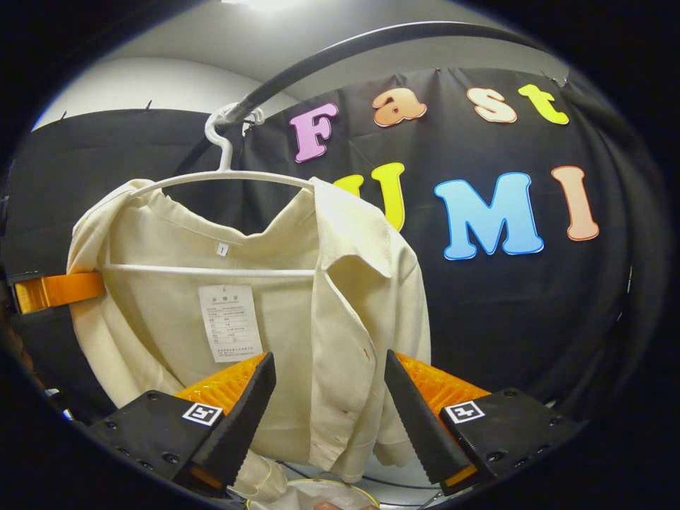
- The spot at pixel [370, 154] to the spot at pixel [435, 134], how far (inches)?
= 10.8
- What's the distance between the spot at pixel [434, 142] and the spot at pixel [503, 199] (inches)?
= 13.1
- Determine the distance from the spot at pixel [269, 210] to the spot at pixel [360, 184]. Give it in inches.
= 18.7
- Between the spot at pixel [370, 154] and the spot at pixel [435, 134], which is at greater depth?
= spot at pixel [370, 154]
